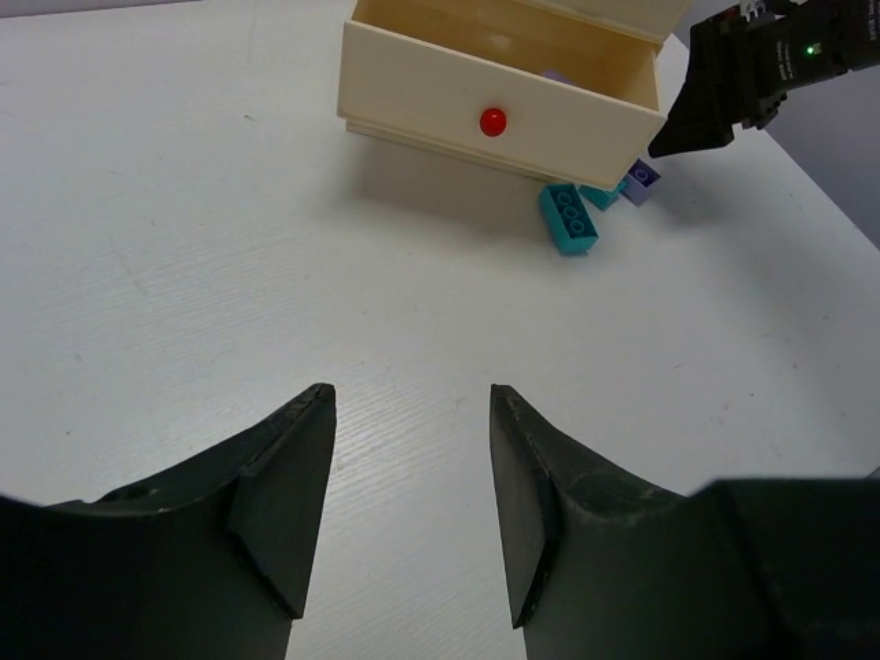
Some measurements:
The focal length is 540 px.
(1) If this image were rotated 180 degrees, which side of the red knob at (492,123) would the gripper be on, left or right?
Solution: right
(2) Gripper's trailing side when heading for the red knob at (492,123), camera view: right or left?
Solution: left
